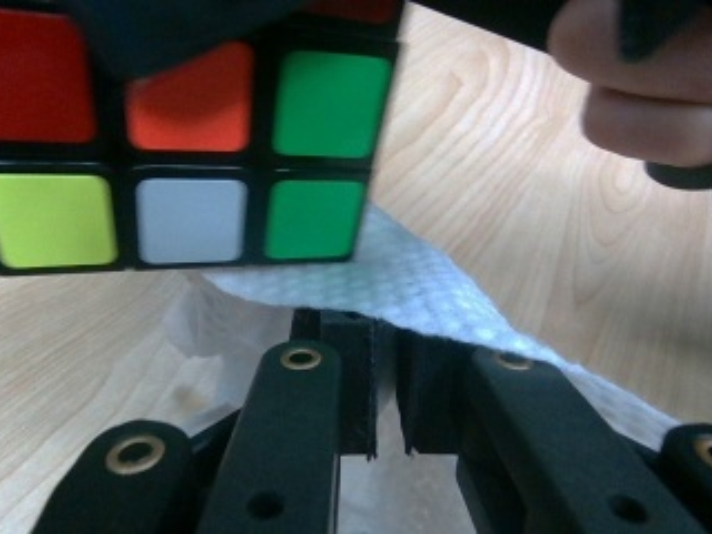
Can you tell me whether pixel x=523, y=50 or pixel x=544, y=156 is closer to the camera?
pixel x=544, y=156
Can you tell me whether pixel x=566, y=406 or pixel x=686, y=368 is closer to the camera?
pixel x=566, y=406
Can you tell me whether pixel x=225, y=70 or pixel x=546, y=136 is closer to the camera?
pixel x=225, y=70
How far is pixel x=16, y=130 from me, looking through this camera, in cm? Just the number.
6.8
